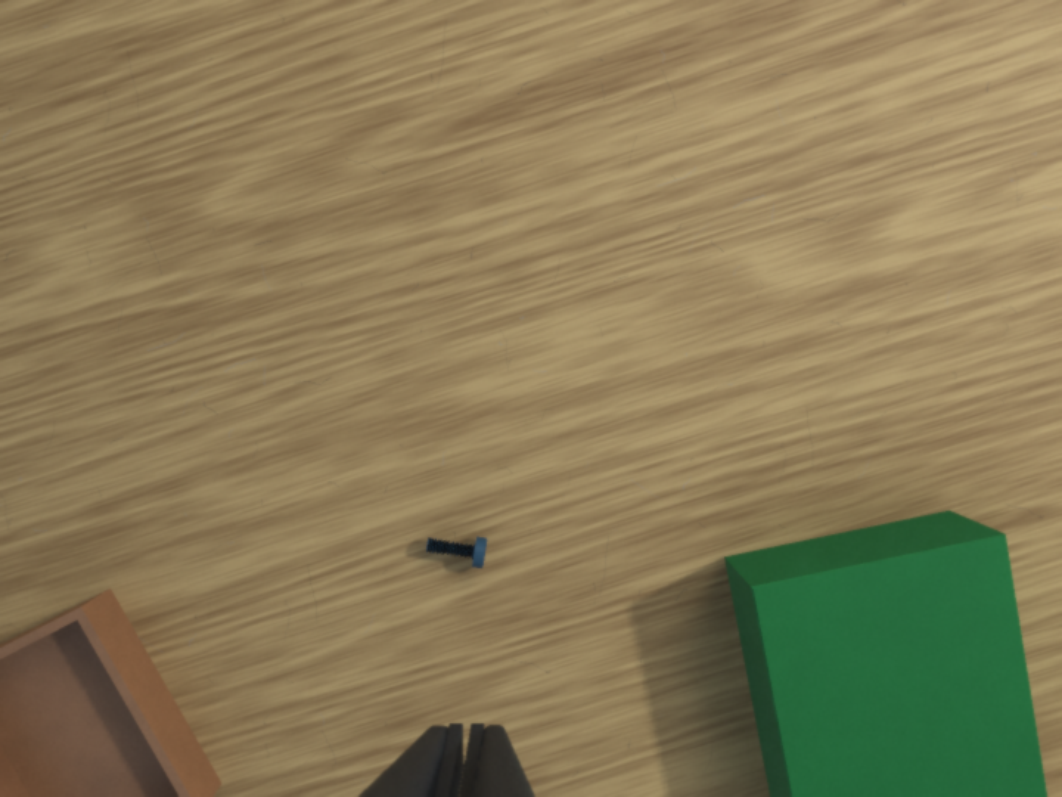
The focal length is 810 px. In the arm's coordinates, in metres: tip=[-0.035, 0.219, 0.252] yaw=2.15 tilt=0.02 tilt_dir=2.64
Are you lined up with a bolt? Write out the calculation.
Bolt: pixel (460, 549)
Going straight down, the gripper lands at: (507, 437)
Error right in the picture ≈ -0.024 m
Error up in the picture ≈ -0.053 m
Picture right, in the arm's axes = (cos(yaw), sin(yaw)) = (cos(2.15), sin(2.15)) = (-0.547, 0.837)
Picture up, in the arm's axes = (-sin(yaw), cos(yaw)) = (-0.837, -0.547)
Move = error right · picture right + error up · picture up = -0.024 · (-0.547, 0.837) + (-0.053) · (-0.837, -0.547) = (0.057, 0.009) m
Goal = tip + move = (-0.035, 0.219) + (0.057, 0.009) = (0.022, 0.228) m
Length of the move = √(0.057² + 0.009²) = 0.058 m
Lined up (within 0.02 m)? 0.058 ≥ 0.02, so no
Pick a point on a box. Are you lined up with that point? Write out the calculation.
Box: pixel (888, 663)
Going straight down, the gripper lands at: (507, 437)
Error right in the picture ≈ 0.171 m
Error up in the picture ≈ -0.099 m
Picture right, in the arm's axes = (cos(yaw), sin(yaw)) = (cos(2.15), sin(2.15)) = (-0.547, 0.837)
Picture up, in the arm's axes = (-sin(yaw), cos(yaw)) = (-0.837, -0.547)
Move = error right · picture right + error up · picture up = 0.171 · (-0.547, 0.837) + (-0.099) · (-0.837, -0.547) = (-0.011, 0.197) m
Goal = tip + move = (-0.035, 0.219) + (-0.011, 0.197) = (-0.046, 0.416) m
Length of the move = √((-0.011)² + 0.197²) = 0.197 m
Lined up (within 0.02 m)? 0.197 ≥ 0.02, so no
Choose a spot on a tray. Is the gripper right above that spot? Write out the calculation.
Tray: pixel (87, 718)
Going straight down, the gripper lands at: (507, 437)
Error right in the picture ≈ -0.217 m
Error up in the picture ≈ -0.139 m
Picture right, in the arm's axes = (cos(yaw), sin(yaw)) = (cos(2.15), sin(2.15)) = (-0.547, 0.837)
Picture up, in the arm's axes = (-sin(yaw), cos(yaw)) = (-0.837, -0.547)
Move = error right · picture right + error up · picture up = -0.217 · (-0.547, 0.837) + (-0.139) · (-0.837, -0.547) = (0.235, -0.106) m
Goal = tip + move = (-0.035, 0.219) + (0.235, -0.106) = (0.200, 0.113) m
Length of the move = √(0.235² + (-0.106)²) = 0.258 m
Lined up (within 0.02 m)? 0.258 ≥ 0.02, so no
